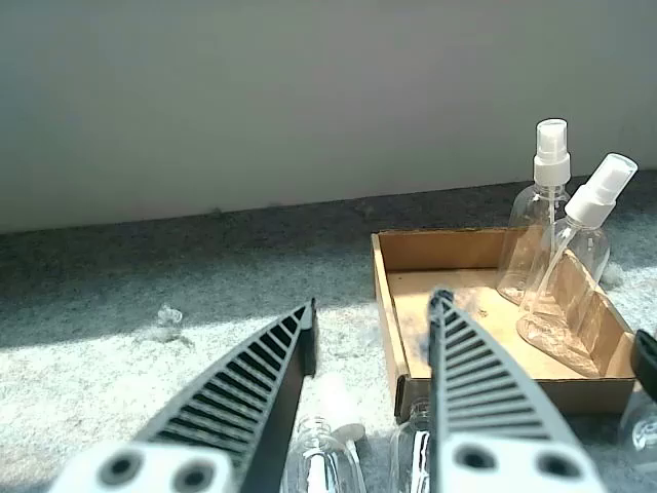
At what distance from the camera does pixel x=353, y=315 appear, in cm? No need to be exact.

37 centimeters

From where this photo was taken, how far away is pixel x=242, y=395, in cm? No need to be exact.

10 centimeters

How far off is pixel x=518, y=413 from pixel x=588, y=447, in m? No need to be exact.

0.24 meters

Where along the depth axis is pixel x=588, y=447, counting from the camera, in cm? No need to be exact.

28 centimeters

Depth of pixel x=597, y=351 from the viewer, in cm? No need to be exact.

32 centimeters

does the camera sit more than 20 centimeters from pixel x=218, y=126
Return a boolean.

true

